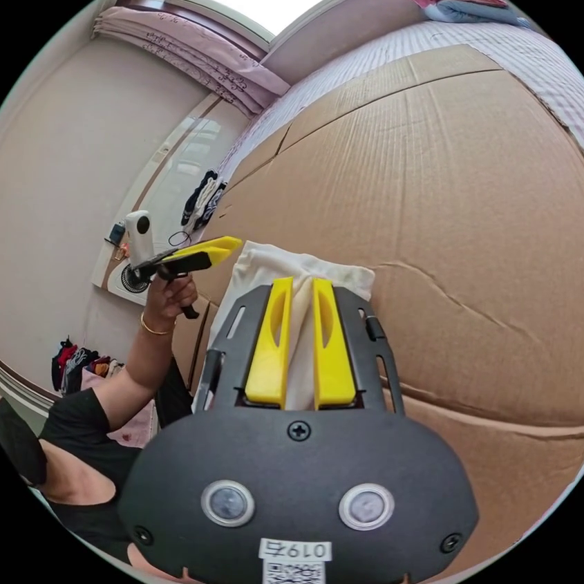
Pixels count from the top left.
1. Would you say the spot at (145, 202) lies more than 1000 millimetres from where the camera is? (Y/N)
Y
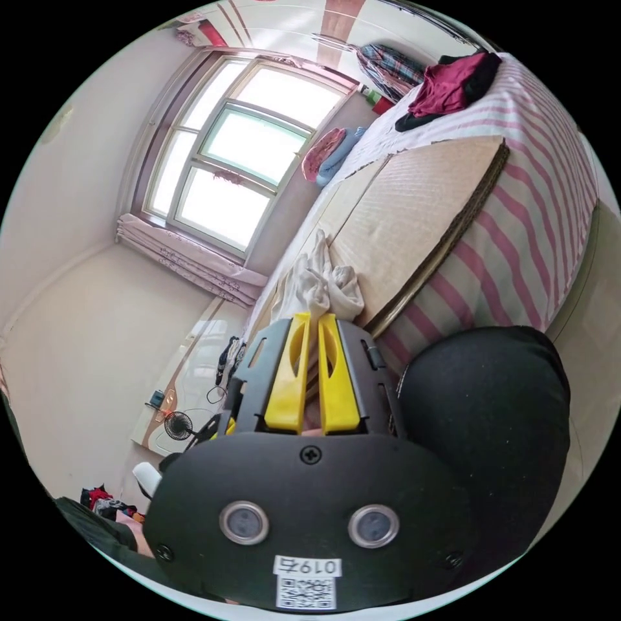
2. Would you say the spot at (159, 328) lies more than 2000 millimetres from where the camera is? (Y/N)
Y
